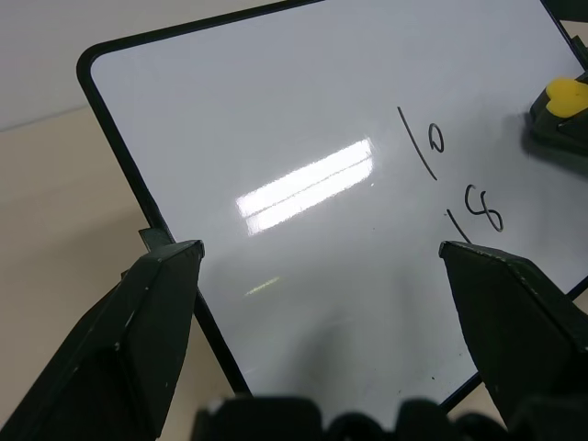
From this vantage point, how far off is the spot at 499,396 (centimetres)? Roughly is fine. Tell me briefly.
The camera sees the spot at 499,396 at a depth of 8 centimetres.
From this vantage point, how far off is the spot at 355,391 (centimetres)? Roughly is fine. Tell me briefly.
The camera sees the spot at 355,391 at a depth of 13 centimetres.
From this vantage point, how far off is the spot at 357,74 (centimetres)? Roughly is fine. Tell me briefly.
The camera sees the spot at 357,74 at a depth of 17 centimetres.
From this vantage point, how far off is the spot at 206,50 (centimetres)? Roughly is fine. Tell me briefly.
The camera sees the spot at 206,50 at a depth of 14 centimetres.
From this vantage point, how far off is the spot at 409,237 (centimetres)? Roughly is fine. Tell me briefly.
The camera sees the spot at 409,237 at a depth of 16 centimetres.
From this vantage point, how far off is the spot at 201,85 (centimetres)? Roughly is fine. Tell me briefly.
The camera sees the spot at 201,85 at a depth of 14 centimetres.
